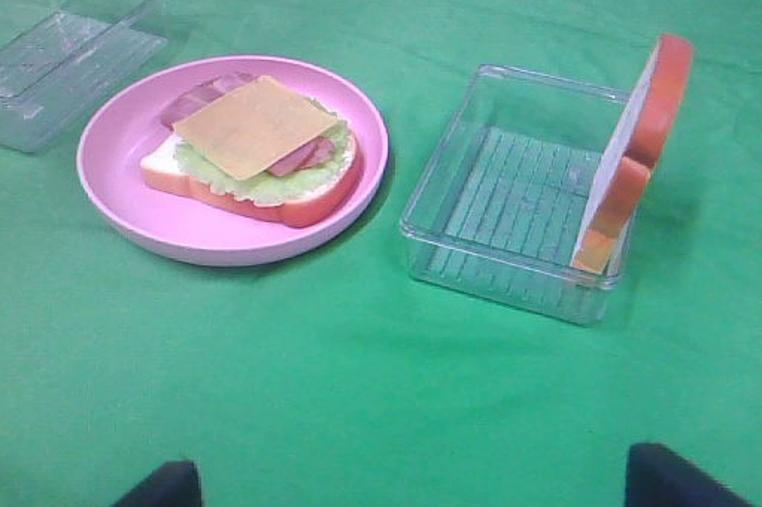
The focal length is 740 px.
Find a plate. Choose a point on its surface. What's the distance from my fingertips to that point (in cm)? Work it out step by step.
Where the fingertips would meet: pixel (405, 503), depth ≈ 12.0 cm
Plate: pixel (181, 228), depth ≈ 49.0 cm
Ahead = object depth − fingertip depth = 49.0 − 12.0 = 37.0 cm
Right of the fingertips ≈ -14.6 cm
Down from the fingertips ≈ -8.4 cm
Straight-line distance = √(ahead² + right² + down²) = √(37.0² + (-14.6)² + (-8.4)²) = 40.7 cm
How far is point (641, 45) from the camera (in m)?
0.663
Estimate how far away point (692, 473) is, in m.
0.104
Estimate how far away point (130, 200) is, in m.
0.501
